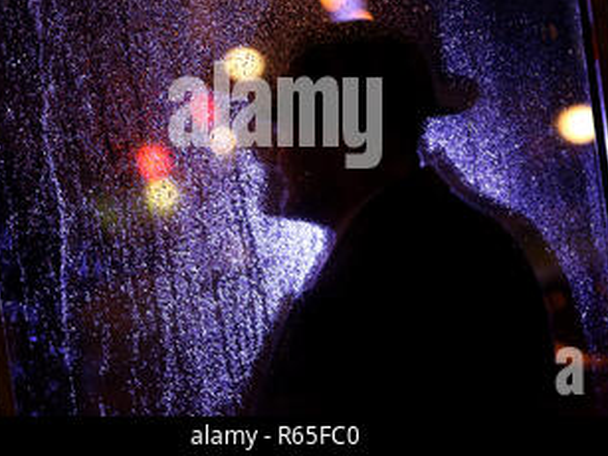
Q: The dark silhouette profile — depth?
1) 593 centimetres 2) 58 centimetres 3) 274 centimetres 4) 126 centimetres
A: 4)
